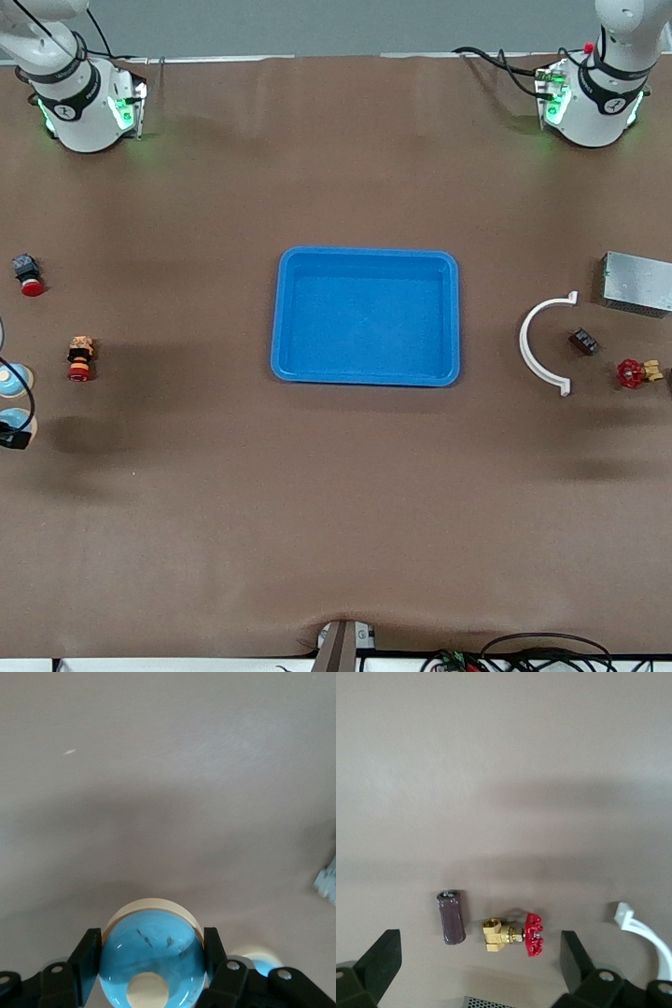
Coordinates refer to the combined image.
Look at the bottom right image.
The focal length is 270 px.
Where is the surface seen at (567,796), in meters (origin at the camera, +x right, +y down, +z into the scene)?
(0.074, -0.051, 0.321)

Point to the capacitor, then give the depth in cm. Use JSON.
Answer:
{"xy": [451, 917], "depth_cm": 32.8}

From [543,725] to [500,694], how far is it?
59 millimetres

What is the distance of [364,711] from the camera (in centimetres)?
30.5

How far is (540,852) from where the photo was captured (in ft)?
1.099

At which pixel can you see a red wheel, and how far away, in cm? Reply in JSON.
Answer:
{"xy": [534, 935], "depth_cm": 31.6}

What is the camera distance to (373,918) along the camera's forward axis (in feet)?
1.166

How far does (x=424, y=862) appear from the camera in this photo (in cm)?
34.0

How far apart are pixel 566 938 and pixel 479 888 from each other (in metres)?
0.207

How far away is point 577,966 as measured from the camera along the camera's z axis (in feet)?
0.380

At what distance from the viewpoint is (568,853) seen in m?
0.335

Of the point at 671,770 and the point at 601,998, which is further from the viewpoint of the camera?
the point at 671,770

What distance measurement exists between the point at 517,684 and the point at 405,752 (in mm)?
147

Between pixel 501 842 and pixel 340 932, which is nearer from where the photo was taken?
pixel 501 842

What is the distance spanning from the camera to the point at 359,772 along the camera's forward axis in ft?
1.043

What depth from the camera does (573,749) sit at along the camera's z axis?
0.311 metres

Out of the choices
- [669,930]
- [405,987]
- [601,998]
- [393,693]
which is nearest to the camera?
[601,998]

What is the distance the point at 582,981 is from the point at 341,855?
13.11 inches

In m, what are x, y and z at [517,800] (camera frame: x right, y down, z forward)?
(0.016, -0.047, 0.323)
